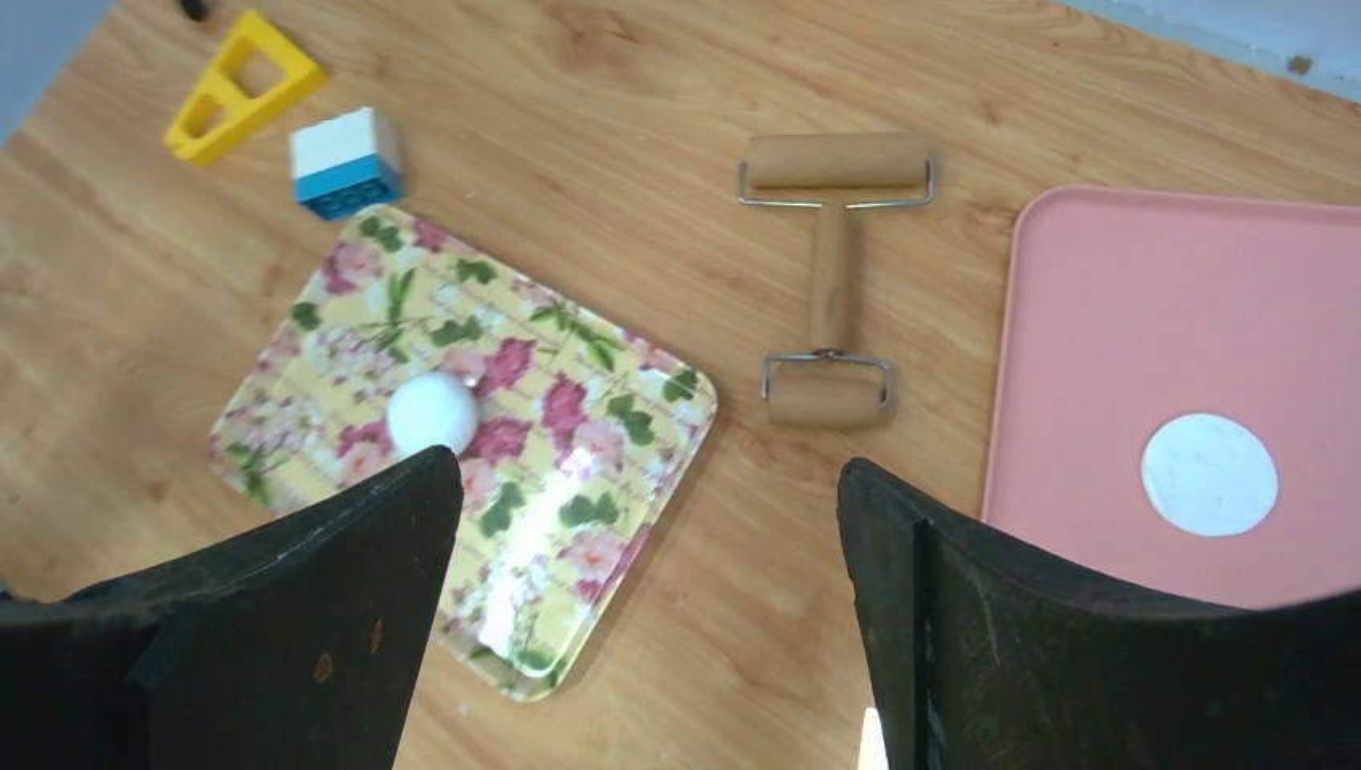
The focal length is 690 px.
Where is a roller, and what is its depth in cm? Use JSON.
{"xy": [819, 393], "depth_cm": 38.5}
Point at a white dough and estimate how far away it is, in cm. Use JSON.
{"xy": [432, 408], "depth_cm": 41.2}
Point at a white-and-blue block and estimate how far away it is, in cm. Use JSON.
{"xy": [347, 169], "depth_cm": 47.2}
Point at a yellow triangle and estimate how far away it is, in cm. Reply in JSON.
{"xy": [196, 143], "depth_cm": 52.7}
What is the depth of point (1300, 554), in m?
0.338
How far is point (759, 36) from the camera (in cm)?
46.9
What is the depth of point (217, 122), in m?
0.545
